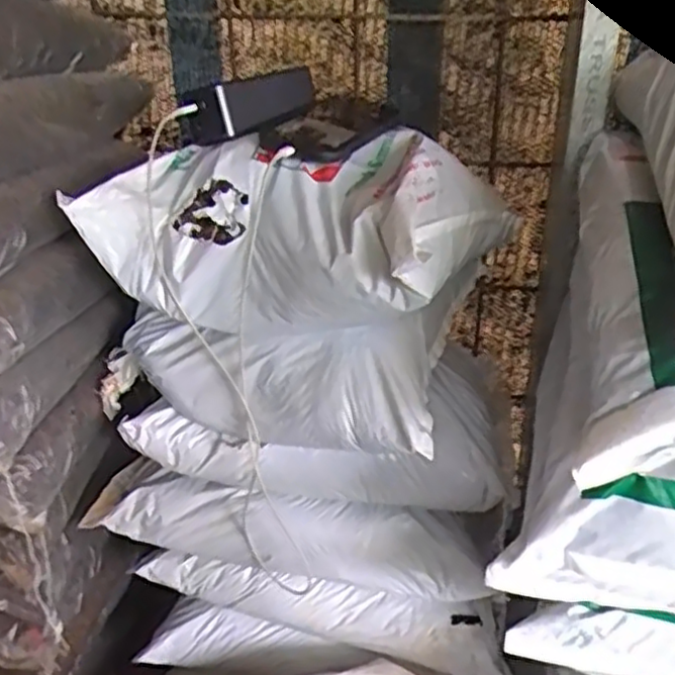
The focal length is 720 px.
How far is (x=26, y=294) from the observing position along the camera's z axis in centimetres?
61.2

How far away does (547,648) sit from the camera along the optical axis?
53.3 cm

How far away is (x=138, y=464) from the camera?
0.789m

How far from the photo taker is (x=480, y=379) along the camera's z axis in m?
0.929

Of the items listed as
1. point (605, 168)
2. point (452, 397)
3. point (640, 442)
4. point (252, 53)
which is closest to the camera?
point (640, 442)

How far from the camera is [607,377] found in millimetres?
455

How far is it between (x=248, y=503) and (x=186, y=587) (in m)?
0.152

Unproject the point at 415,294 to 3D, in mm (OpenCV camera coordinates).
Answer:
(58, -32, 535)

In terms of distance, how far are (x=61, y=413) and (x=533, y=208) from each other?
1.803 ft

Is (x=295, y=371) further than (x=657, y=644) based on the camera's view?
Yes

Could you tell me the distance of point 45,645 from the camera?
686mm

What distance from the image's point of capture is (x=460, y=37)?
74.0 cm

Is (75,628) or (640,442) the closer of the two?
(640,442)

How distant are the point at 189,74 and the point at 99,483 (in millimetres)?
462

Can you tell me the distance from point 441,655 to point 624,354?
0.426 metres

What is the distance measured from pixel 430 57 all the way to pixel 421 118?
0.215ft

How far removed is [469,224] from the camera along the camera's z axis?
0.611 m

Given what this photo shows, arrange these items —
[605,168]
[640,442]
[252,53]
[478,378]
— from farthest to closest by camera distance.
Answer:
[478,378]
[252,53]
[605,168]
[640,442]

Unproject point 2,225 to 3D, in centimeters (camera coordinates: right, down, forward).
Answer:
(-27.3, -9.1, 58.3)

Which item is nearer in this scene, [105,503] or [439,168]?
[439,168]

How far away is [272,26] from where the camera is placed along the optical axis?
77.6cm

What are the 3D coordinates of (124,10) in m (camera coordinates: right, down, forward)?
(-0.241, -0.370, 0.810)

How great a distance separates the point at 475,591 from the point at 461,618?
0.137 ft
